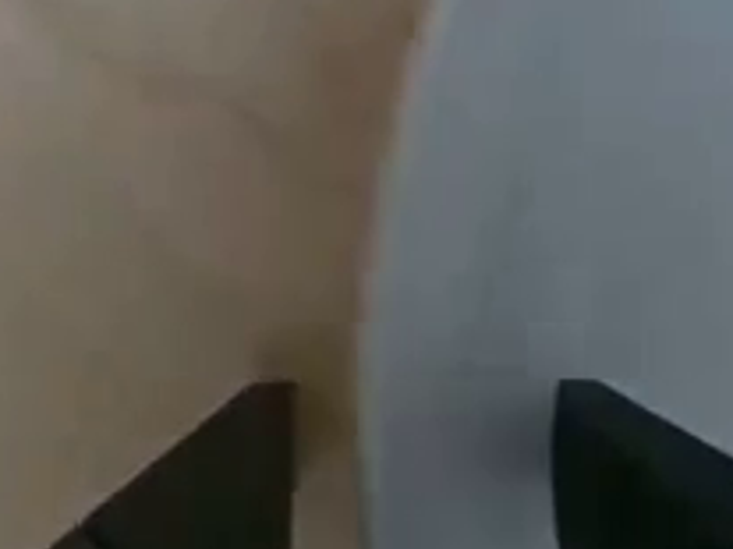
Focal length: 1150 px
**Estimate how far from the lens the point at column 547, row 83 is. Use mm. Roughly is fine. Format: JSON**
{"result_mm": 100}

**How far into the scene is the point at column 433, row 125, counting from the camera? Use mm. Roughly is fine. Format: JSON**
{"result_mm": 99}

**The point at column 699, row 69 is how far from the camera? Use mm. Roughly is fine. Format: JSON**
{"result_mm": 102}

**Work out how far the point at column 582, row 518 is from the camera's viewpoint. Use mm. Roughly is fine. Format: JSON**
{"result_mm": 97}

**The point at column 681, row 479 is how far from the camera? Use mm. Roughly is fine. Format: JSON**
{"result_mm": 83}

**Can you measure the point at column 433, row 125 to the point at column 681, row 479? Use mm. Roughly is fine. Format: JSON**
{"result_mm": 36}

